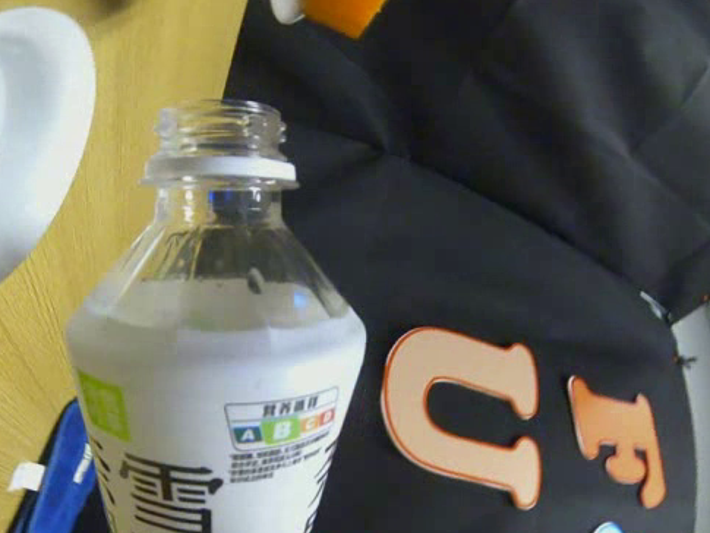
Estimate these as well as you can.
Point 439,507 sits 21 inches from the camera.
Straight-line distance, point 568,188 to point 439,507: 30 inches.
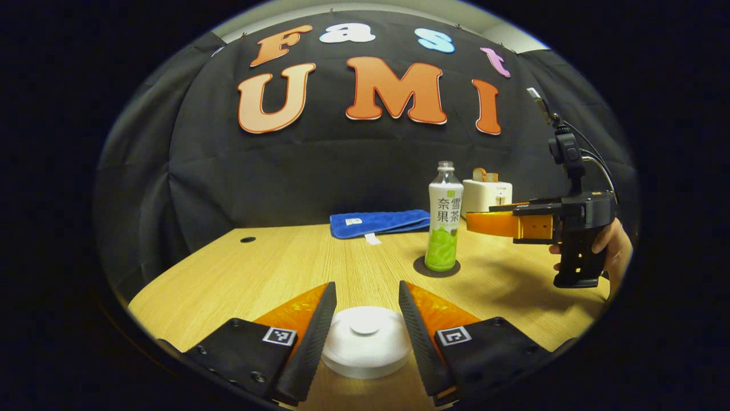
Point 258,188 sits 22 inches from the camera.
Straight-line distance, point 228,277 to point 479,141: 33 inches.
